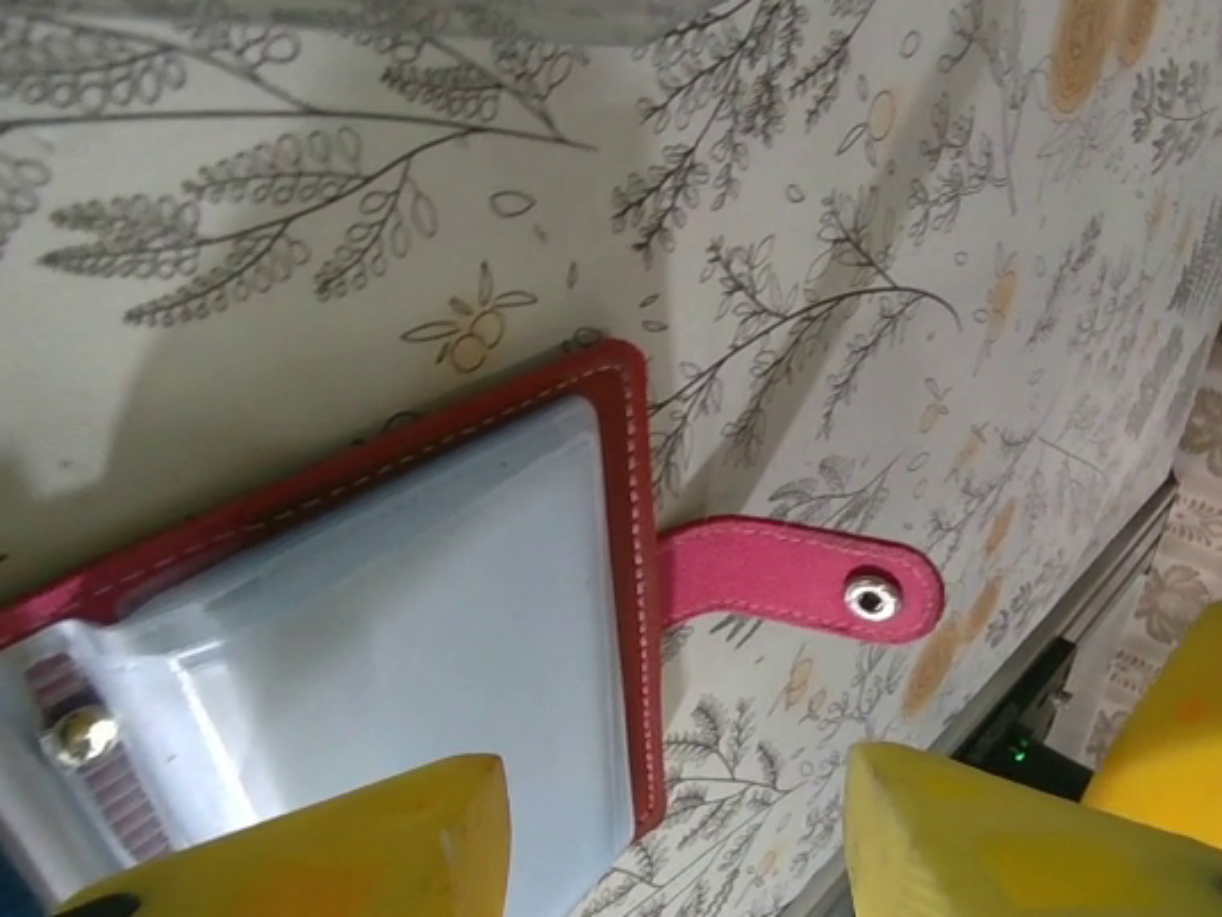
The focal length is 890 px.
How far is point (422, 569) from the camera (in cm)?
10.5
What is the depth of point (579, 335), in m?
0.124
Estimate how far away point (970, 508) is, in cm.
28.3
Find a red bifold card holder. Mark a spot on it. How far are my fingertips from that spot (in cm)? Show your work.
Where the fingertips would meet: pixel (677, 792), depth: about 9.4 cm
Red bifold card holder: pixel (463, 585), depth: about 11.1 cm
Ahead = object depth - fingertip depth = 11.1 - 9.4 = 1.7 cm
Right of the fingertips: about -2.6 cm
Down from the fingertips: about -2.0 cm
Distance = sqrt(ahead^2 + right^2 + down^2) = sqrt(1.7^2 + (-2.6)^2 + (-2.0)^2) = 3.7 cm
